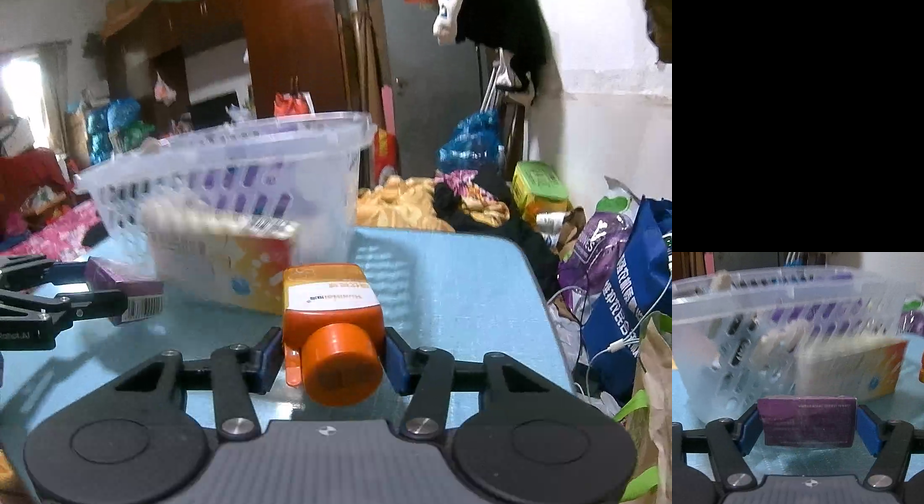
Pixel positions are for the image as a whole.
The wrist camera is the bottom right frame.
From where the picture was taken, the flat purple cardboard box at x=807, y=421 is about 13.5 cm away.
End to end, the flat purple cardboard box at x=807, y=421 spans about 5.6 cm.
